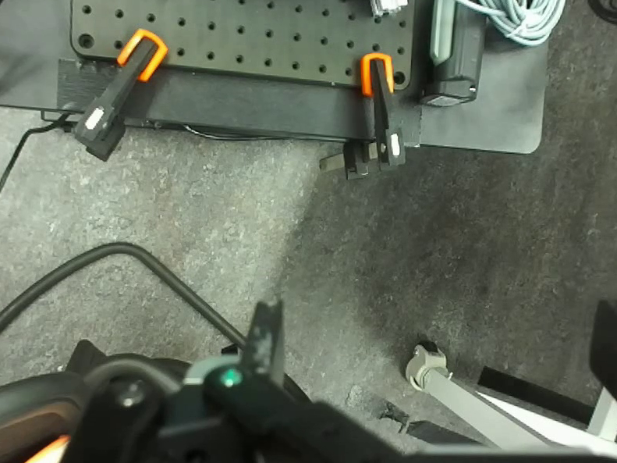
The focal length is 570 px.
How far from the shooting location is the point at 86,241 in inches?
47.74

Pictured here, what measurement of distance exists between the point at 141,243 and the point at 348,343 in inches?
20.59

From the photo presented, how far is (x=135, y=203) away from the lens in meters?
1.231

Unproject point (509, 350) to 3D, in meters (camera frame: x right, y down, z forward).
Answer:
(0.512, 0.304, 1.435)

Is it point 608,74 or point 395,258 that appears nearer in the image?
point 395,258

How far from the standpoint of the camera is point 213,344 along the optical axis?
127.2cm

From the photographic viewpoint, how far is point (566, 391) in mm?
1475

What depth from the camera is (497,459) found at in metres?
0.093

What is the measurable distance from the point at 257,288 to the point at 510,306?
2.110ft

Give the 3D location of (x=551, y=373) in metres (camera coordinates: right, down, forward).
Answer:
(0.633, 0.369, 1.462)

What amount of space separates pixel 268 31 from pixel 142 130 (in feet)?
2.402

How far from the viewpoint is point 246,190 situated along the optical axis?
1.282m

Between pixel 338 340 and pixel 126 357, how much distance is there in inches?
31.53

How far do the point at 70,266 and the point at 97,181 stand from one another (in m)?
0.185

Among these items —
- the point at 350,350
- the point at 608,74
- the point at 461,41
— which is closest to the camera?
the point at 461,41

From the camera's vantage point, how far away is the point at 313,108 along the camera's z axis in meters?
0.604

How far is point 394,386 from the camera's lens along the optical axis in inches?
54.09

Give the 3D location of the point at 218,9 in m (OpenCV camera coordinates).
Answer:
(-0.086, -0.212, 0.556)

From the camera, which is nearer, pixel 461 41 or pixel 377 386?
pixel 461 41

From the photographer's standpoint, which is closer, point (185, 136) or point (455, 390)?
point (455, 390)

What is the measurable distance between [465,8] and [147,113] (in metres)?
0.336

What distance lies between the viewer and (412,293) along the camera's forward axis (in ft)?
4.509

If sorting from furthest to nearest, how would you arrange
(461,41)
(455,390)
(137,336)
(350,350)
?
(350,350)
(137,336)
(455,390)
(461,41)
